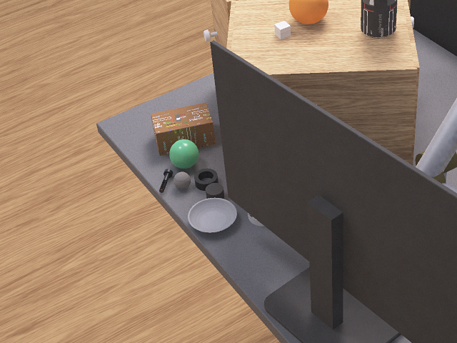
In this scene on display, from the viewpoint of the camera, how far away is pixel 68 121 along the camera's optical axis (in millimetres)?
3632

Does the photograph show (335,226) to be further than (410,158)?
No

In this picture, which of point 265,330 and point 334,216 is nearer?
point 334,216

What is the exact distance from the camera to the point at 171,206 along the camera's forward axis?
6.037 ft

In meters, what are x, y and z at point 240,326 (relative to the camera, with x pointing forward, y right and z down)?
(2.774, 0.037, 0.482)

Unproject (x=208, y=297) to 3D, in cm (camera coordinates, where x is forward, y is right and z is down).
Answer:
(287.4, -6.5, 40.5)

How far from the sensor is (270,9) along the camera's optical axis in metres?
1.772

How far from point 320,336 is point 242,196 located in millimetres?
293

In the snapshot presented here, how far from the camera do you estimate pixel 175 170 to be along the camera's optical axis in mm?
1924

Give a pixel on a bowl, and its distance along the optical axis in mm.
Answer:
[212, 215], 1805 mm

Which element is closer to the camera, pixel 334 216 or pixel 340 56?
pixel 334 216

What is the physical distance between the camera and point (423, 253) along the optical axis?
1269 millimetres

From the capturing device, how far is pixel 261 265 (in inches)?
66.84

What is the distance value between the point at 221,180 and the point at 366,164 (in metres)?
0.647

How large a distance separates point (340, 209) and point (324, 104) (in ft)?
1.020

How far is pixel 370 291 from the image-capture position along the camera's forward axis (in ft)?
4.727

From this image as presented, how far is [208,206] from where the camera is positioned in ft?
5.967

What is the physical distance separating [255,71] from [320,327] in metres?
0.475
